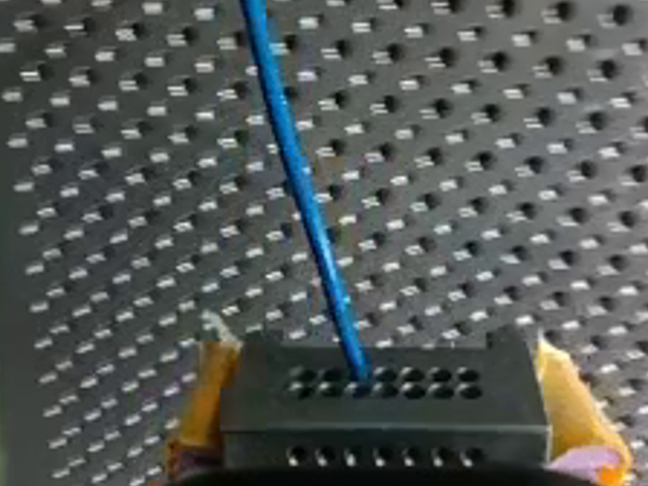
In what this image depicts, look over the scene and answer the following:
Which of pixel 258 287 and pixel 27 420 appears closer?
pixel 258 287

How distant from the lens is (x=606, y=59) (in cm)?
31.9

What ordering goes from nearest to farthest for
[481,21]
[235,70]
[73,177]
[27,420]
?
1. [481,21]
2. [235,70]
3. [73,177]
4. [27,420]

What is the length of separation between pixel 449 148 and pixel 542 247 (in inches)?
2.28

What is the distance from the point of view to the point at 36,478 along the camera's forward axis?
0.461m

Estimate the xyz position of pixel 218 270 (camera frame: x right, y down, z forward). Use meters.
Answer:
(-0.046, 0.012, 0.386)

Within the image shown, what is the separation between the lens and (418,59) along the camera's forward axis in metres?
0.328

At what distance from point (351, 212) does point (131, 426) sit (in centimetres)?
16.5

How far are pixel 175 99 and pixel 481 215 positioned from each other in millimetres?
132

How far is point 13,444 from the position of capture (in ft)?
1.485

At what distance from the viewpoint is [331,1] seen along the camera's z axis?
0.323 m

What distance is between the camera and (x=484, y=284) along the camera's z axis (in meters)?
0.368

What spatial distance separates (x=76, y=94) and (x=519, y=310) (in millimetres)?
204

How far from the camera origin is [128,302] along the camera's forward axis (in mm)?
400

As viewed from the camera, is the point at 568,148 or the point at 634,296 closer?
the point at 568,148

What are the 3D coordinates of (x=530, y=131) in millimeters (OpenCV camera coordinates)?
(80, -43, 334)

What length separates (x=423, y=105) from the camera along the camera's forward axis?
1.102 ft

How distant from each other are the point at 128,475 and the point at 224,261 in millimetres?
141

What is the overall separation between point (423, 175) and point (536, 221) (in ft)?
0.164

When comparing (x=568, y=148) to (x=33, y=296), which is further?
(x=33, y=296)

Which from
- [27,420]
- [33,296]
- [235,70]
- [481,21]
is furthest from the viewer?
[27,420]

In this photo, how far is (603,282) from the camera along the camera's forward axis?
359 millimetres

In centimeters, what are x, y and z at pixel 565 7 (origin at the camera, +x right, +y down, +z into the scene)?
(8.8, -8.6, 31.3)
